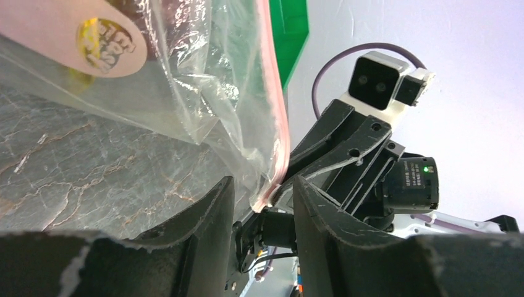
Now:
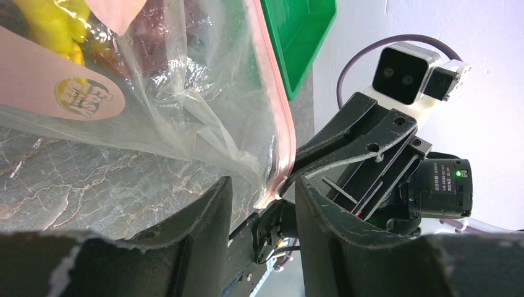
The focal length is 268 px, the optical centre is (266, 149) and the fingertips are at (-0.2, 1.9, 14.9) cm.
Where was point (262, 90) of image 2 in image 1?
[266, 94]
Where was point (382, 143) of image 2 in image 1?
[362, 148]
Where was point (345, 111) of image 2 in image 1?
[325, 117]
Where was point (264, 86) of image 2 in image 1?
[267, 90]
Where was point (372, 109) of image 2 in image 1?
[351, 116]
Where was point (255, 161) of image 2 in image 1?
[261, 160]
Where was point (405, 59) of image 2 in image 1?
[378, 67]
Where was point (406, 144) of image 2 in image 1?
[383, 148]
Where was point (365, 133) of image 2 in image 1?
[346, 139]
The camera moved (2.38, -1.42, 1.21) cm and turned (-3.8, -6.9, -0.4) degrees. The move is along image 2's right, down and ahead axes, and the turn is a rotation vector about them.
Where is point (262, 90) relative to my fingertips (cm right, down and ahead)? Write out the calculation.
In image 1: (266, 94)
Lens distortion: small
Without the rotation = (266, 94) rotated by (3.8, 6.9, 0.4) degrees = (299, 75)
Shift in x = 299 − 262 = 37 px
Pixels from centre = 299 − 266 = 33 px
Depth = (focal length × move right − pixels from centre × move ahead) ÷ shift = (268 × 2.38 − 33 × 1.21) ÷ 37 = (637.84 − 39.93) ÷ 37 = 597.91 ÷ 37 = 16.2 cm
Right of the camera = (x − centre x) × depth ÷ focal length = (262 − 266) × 16.2 ÷ 268 = -0.2 cm
Down from the camera = (y − centre y) × depth ÷ focal length = (90 − 149) × 16.2 ÷ 268 = -3.6 cm
From the fingertips = (right, down, depth) − fingertips = (-0.2, -3.6, 16.2) − (-0.2, 1.9, 14.9) = (0.0, -5.5, 1.3) cm
Would the fingertips close on that exact spot? no
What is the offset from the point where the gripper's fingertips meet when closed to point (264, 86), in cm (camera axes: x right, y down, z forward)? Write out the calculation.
In image 1: (267, 90)
Lens distortion: small
Without the rotation = (267, 90) rotated by (3.8, 6.9, 0.4) degrees = (300, 71)
Shift in x = 300 − 264 = 36 px
Pixels from centre = 300 − 266 = 34 px
Depth = (focal length × move right − pixels from centre × move ahead) ÷ shift = (268 × 2.38 − 34 × 1.21) ÷ 36 = (637.84 − 41.14) ÷ 36 = 596.7 ÷ 36 = 16.6 cm
Right of the camera = (x − centre x) × depth ÷ focal length = (264 − 266) × 16.6 ÷ 268 = -0.1 cm
Down from the camera = (y − centre y) × depth ÷ focal length = (86 − 149) × 16.6 ÷ 268 = -3.9 cm
From the fingertips = (right, down, depth) − fingertips = (-0.1, -3.9, 16.6) − (-0.2, 1.9, 14.9) = (0.1, -5.8, 1.7) cm
Would the fingertips close on that exact spot? no
